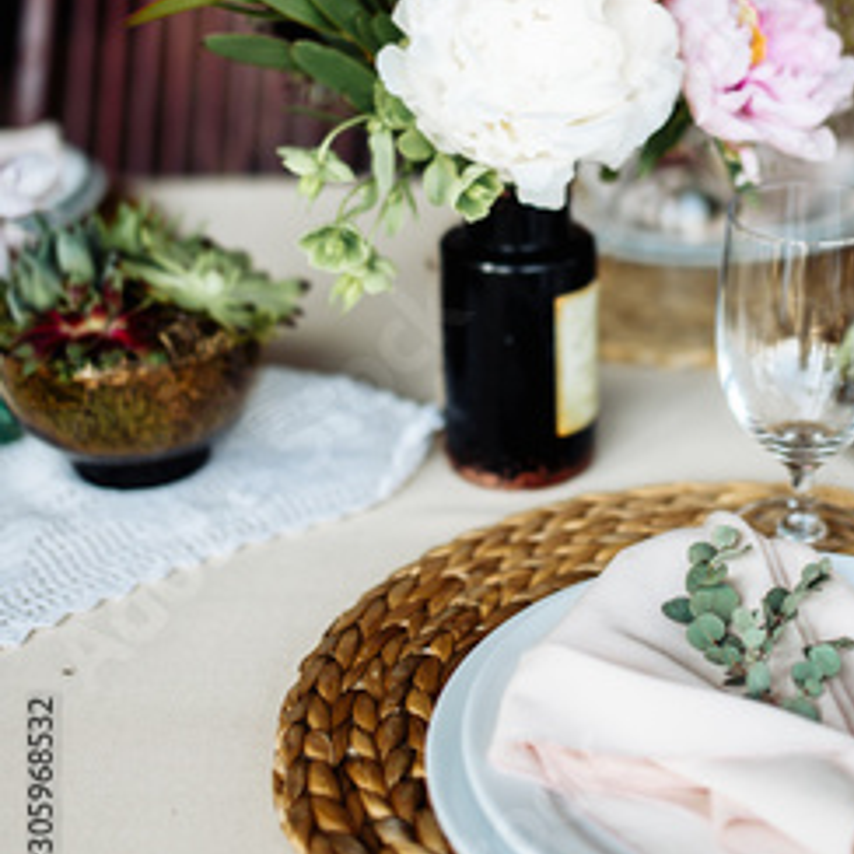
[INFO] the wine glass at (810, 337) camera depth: 45.6 inches
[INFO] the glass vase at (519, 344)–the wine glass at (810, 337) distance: 6.7 inches
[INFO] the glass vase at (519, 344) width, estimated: 3.1 inches
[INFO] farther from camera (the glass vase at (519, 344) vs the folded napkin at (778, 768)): the glass vase
